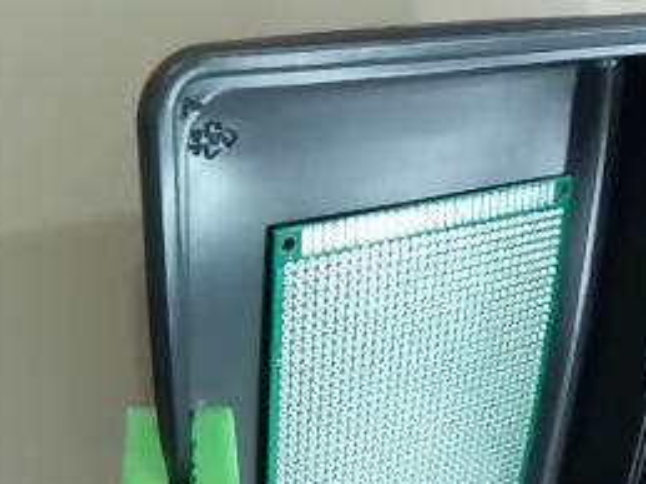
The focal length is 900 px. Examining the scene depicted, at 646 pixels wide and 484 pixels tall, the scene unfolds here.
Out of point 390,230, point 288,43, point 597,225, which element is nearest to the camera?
point 288,43

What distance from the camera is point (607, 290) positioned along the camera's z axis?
0.195 metres

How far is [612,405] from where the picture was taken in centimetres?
19.9

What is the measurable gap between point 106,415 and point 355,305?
78mm

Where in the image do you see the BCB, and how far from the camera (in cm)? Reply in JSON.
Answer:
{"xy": [407, 377], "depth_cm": 18.5}

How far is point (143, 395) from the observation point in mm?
217

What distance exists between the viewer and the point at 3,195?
0.186 m

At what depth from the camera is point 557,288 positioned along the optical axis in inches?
7.65

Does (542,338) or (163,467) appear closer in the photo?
(163,467)

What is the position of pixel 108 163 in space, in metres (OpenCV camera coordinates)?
(-0.048, -0.017, 0.196)

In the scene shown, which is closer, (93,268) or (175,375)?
(175,375)

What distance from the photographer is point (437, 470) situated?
198 mm

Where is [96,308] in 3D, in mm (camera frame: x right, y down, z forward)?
(-52, 16, 204)

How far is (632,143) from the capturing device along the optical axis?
0.600 ft

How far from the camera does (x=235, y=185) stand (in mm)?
151

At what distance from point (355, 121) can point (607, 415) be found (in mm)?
96

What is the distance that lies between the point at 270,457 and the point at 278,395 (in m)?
0.014
